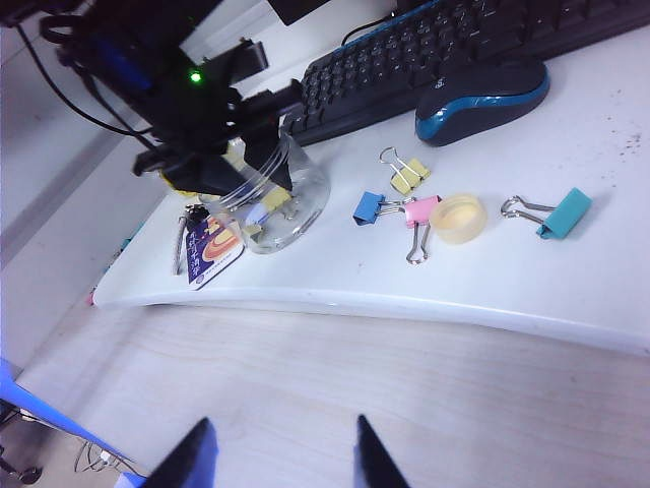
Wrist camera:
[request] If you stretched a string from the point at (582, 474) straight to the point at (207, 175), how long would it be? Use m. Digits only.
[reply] 0.300
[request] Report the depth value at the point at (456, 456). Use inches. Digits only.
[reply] 10.0
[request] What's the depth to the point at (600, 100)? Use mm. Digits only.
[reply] 286
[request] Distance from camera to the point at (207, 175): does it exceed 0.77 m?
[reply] no
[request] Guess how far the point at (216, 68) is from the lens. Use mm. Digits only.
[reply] 375
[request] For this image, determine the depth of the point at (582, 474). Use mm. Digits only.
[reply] 213
